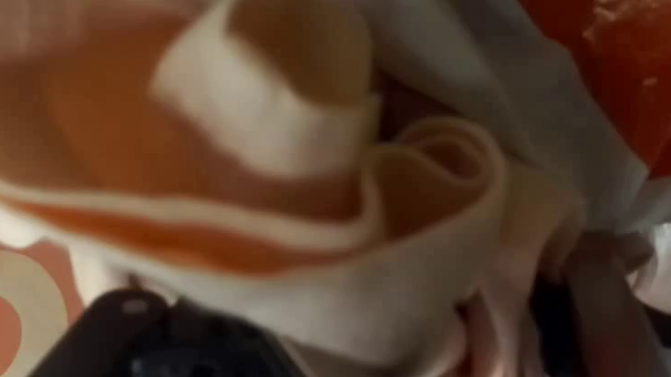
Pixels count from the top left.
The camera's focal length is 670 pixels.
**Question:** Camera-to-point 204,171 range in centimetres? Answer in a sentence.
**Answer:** Its depth is about 9.3 centimetres.

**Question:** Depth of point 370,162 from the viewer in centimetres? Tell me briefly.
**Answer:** Estimated at 9.9 centimetres.

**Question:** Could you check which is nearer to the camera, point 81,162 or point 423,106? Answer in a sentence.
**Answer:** It's point 81,162.

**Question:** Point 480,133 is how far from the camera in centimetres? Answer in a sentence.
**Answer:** It's roughly 10.9 centimetres from the lens.

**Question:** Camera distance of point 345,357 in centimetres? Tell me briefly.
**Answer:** Estimated at 9.6 centimetres.

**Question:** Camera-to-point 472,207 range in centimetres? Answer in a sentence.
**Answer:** It's roughly 10.2 centimetres from the lens.

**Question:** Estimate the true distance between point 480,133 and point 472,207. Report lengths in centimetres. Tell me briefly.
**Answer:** Roughly 1.4 centimetres.

